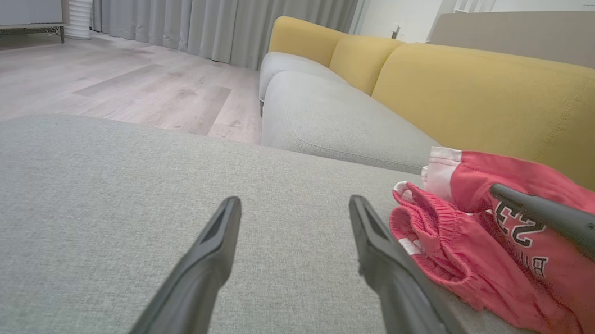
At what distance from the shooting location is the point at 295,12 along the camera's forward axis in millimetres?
3316

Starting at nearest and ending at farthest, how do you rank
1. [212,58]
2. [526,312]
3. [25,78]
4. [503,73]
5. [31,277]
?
[31,277] → [526,312] → [503,73] → [25,78] → [212,58]

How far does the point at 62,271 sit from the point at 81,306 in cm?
3.2

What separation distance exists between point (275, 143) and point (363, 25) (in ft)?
9.19

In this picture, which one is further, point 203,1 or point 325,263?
point 203,1

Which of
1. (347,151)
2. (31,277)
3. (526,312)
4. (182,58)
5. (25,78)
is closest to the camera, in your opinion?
(31,277)

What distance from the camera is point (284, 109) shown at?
2.919 feet

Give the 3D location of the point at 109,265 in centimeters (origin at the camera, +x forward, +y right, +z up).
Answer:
(17.6, -12.6, -6.6)

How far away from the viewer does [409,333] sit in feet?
0.20

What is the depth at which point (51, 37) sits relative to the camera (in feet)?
7.61

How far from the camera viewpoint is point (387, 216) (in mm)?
310

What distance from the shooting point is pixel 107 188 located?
0.801ft

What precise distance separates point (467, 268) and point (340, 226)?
4.45 inches

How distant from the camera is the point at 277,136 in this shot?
0.76m

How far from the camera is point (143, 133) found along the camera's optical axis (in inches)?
15.03

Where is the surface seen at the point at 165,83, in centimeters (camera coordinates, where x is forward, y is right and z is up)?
(195.1, -93.2, 58.7)

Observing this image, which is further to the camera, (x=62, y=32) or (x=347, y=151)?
(x=62, y=32)

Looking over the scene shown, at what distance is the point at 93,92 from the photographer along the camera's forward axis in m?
1.45

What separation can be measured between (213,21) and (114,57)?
4.555ft

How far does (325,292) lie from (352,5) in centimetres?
381.6

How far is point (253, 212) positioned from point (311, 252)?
68mm

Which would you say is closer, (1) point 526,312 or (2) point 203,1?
(1) point 526,312

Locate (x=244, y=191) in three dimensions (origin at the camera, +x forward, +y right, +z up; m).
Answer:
(0.292, -0.056, -0.026)
